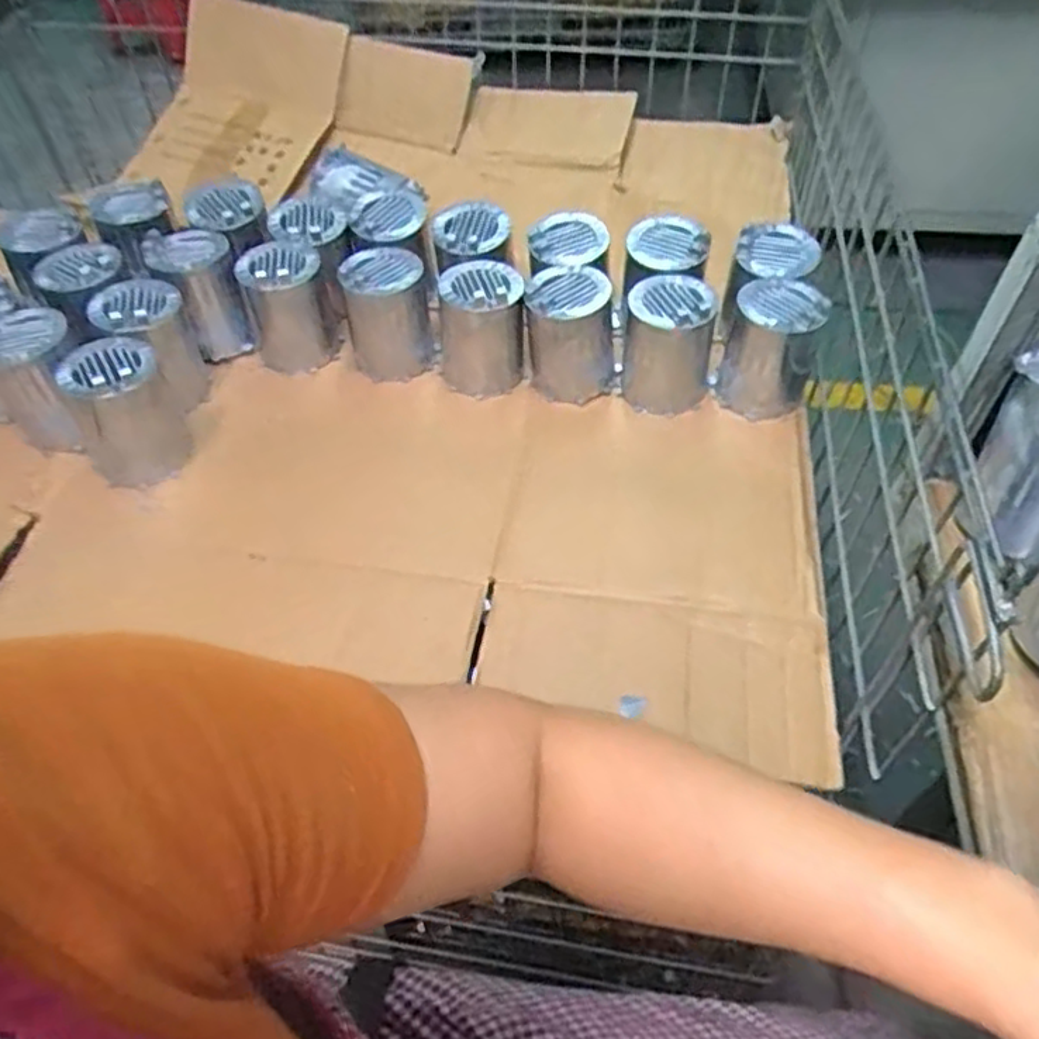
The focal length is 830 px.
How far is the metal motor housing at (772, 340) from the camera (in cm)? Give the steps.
Edge pixels: (788, 280), (754, 420)
Real span ≈ 15.0 cm
Span in pixels = √((788 − 754)² + (420 − 280)²) = 144 px
Depth = focal length × real span / span in pixels = 830 × 15.0 / 144 = 86.5 cm
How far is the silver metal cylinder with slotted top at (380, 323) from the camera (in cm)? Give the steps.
Edge pixels: (377, 247), (403, 381)
Real span ≈ 15.2 cm
Span in pixels = √((403 − 377)² + (381 − 247)²) = 136 px
Depth = focal length × real span / span in pixels = 830 × 15.2 / 136 = 92.8 cm
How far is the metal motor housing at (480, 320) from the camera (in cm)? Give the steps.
Edge pixels: (481, 259), (480, 398)
Real span ≈ 15.1 cm
Span in pixels = √((481 − 480)² + (398 − 259)²) = 139 px
Depth = focal length × real span / span in pixels = 830 × 15.1 / 139 = 90.2 cm
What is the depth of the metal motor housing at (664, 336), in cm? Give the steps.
Edge pixels: (674, 273), (665, 415)
Real span ≈ 14.8 cm
Span in pixels = √((674 − 665)² + (415 − 273)²) = 142 px
Depth = focal length × real span / span in pixels = 830 × 14.8 / 142 = 86.5 cm
